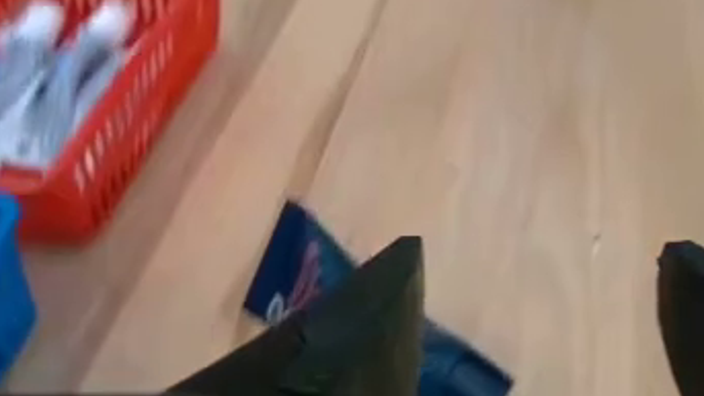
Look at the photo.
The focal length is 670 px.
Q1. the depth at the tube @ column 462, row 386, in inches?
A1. 8.2 inches

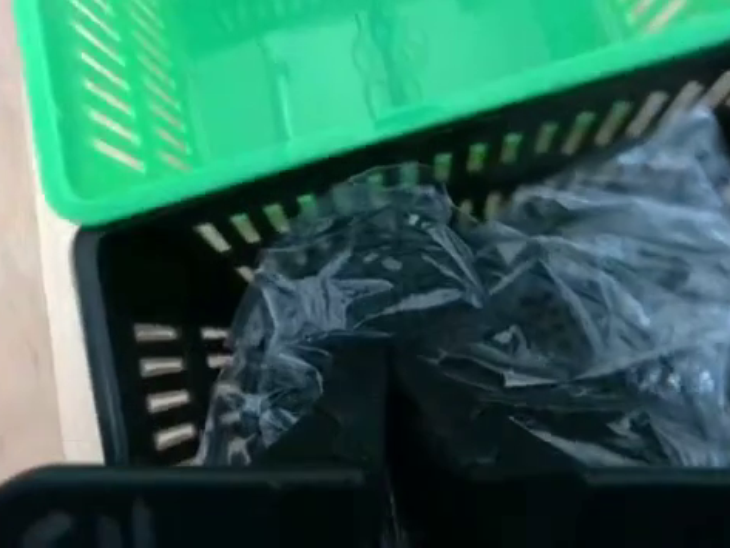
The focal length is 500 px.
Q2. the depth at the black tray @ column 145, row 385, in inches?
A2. 3.2 inches

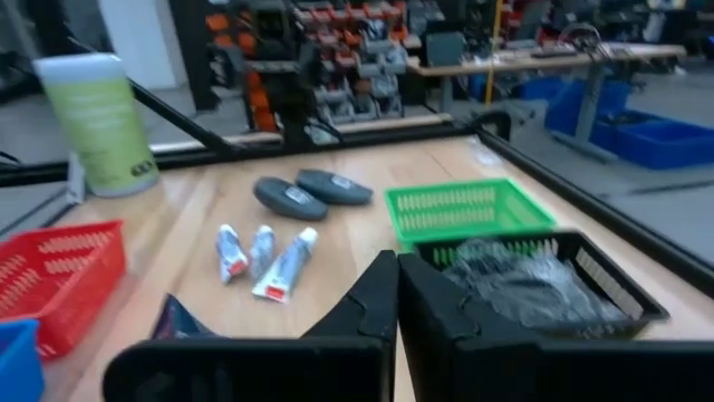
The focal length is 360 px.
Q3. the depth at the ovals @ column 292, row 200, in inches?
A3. 19.0 inches

